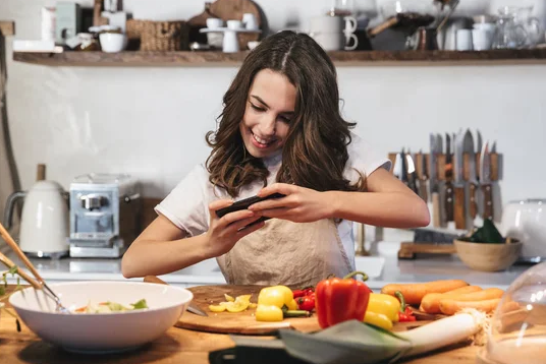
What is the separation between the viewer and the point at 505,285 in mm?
3078

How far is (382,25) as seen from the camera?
11.7 feet

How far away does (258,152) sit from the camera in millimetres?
2230

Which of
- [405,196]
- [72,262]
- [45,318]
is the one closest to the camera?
[45,318]

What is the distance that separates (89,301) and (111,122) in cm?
238

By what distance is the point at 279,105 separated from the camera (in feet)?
7.17

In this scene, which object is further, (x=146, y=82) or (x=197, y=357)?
(x=146, y=82)

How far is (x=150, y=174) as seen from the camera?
12.8 feet

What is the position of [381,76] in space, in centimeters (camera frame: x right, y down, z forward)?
(49, -48, 375)

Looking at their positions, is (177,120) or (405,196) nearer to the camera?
(405,196)

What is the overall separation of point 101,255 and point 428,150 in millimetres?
1525

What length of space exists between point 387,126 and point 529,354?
2.45 metres

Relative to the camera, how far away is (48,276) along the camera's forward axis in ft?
10.8

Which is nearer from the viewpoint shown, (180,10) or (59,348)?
(59,348)

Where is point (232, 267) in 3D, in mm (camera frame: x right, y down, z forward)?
(-117, 250, 2405)

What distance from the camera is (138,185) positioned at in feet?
12.8

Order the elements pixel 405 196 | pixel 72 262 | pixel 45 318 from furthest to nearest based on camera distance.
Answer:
1. pixel 72 262
2. pixel 405 196
3. pixel 45 318

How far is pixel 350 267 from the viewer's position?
2.42m

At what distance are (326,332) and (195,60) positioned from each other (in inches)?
96.7

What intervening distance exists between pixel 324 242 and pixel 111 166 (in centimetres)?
182

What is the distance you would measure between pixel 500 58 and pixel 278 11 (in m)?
1.02

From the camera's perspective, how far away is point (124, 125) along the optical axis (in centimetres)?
391

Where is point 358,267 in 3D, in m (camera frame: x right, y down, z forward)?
(0.37, 0.37, 3.56)
